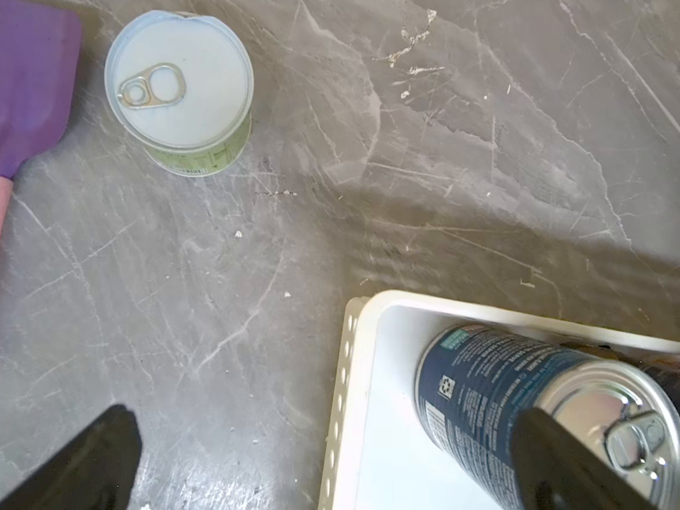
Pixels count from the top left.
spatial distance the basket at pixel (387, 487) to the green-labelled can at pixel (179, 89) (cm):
26.6
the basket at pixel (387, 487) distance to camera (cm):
28.1
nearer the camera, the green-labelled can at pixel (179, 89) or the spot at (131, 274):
green-labelled can at pixel (179, 89)
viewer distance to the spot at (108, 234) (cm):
24.3
